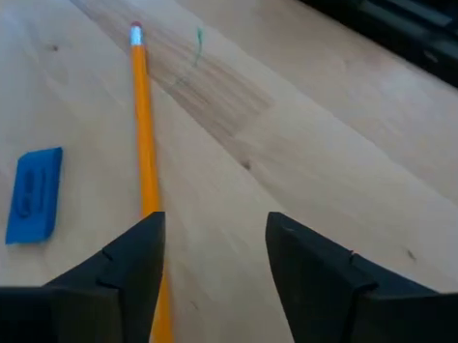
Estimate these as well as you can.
Question: If the camera were pointing due north, would the pencil at x=146, y=159 be east or west of the eraser at x=35, y=192?
Answer: East

Question: Sweeping a vertical line from the image's left edge toward its right, would it reach the pencil at x=146, y=159 before the eraser at x=35, y=192?
Answer: No

